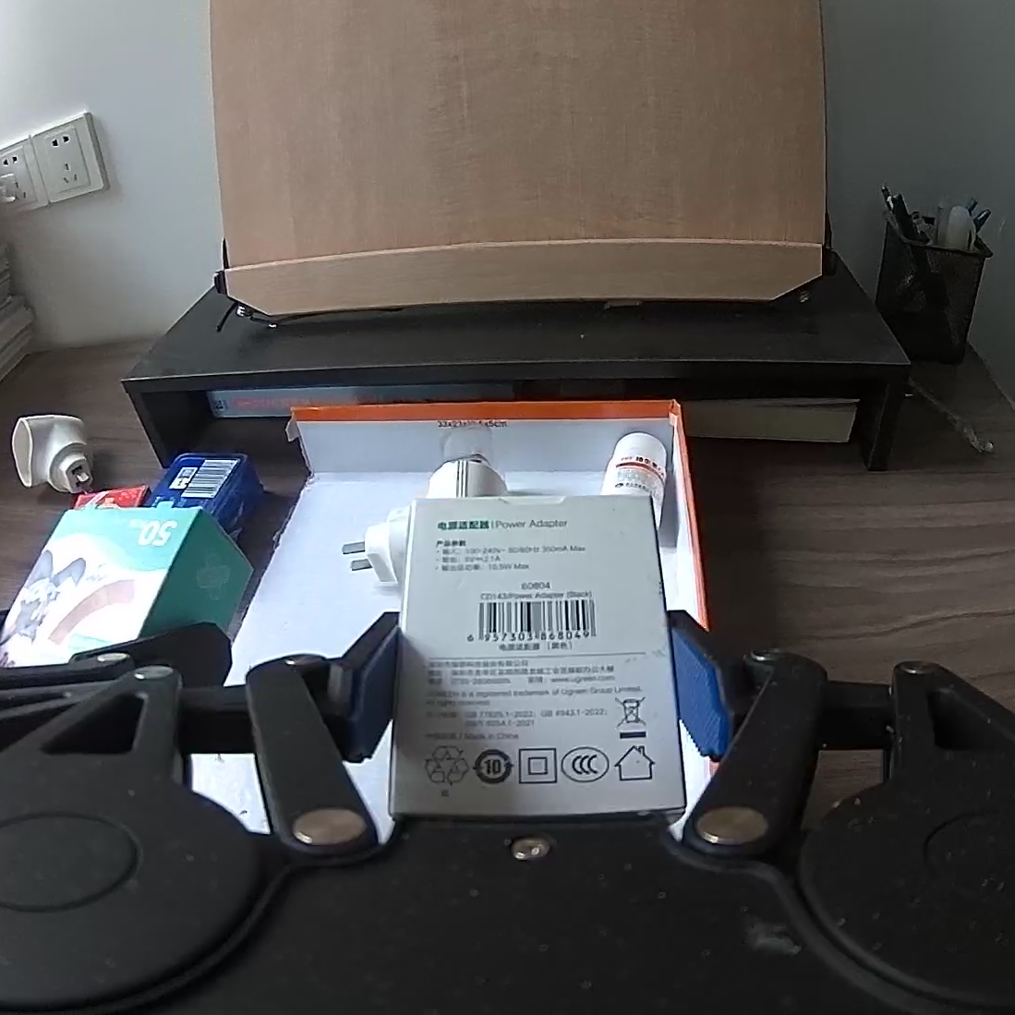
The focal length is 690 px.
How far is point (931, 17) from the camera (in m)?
0.378
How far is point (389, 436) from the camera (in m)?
0.399
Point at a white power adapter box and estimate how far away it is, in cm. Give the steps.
Pixel: (534, 704)
Edge pixels: (401, 657), (669, 655)
Span in pixels = sqrt((669 - 401)^2 + (657 - 655)^2) = 268 px
True span ≈ 5.0 cm
Distance = focal length * true span / span in pixels = 690 * 5.0 / 268 = 12.9 cm
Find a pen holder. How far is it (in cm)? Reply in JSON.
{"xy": [924, 308], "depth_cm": 45.5}
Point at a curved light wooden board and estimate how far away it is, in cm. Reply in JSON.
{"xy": [549, 58], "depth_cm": 35.3}
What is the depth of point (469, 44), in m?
0.354
